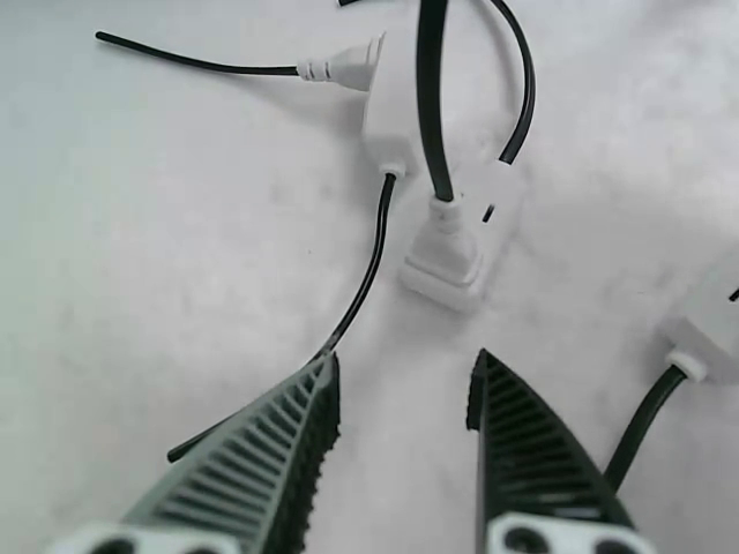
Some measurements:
Q: What's nearer the camera in this picture, the plug at pixel [346, 70] or point [733, 367]?
A: Point [733, 367].
Q: Say which is more distant from the camera: point [455, 259] or point [373, 345].
A: Point [373, 345].
Q: If I'm looking through this camera, how far away is point [243, 194] (meters)?
A: 0.231 m.
Q: what depth is point [715, 111] at
Use meters.
A: 0.200 m.
Q: From the camera, how far is point [217, 326] (meters)?
A: 0.211 m.
Q: How far away does point [574, 52] sit from the point where this was shot (meters)?
A: 0.221 m.
Q: Could you work out the distance between the plug at pixel [346, 70] and point [243, 194] (meters)?
A: 0.069 m.
Q: Estimate, in the real 3D scene, the distance from point [733, 367] to point [715, 111]. Use meters.
A: 0.102 m.
